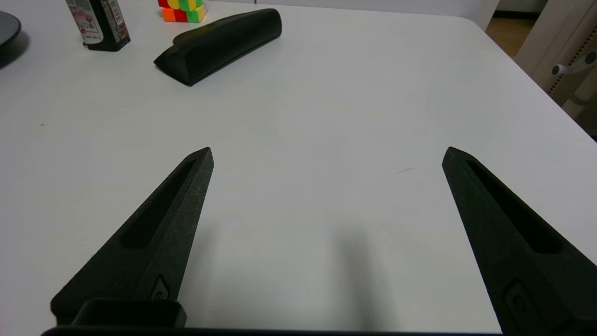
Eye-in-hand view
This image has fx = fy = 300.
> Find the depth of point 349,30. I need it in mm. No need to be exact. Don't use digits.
Four hundred ninety-one millimetres.
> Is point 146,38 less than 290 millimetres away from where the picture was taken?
Nope.
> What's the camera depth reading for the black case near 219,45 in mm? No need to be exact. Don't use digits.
Three hundred forty-four millimetres.
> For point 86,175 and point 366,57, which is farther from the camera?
Point 366,57.
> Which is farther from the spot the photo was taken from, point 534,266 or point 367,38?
Point 367,38.
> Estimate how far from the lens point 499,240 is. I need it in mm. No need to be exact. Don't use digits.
Eighty-seven millimetres.
